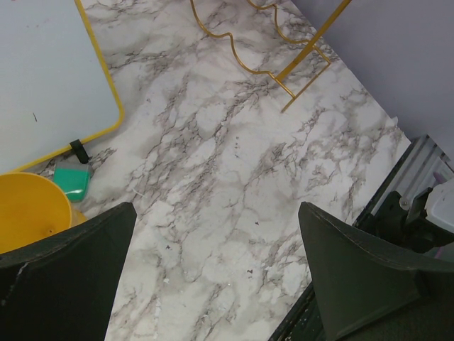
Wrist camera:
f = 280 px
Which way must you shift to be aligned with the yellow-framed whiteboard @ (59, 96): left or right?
left
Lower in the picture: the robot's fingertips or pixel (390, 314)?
pixel (390, 314)
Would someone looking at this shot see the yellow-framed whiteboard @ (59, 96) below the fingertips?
no
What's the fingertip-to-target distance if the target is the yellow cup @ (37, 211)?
24.8 centimeters
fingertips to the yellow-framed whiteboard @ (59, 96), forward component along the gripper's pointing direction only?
21.2 centimeters
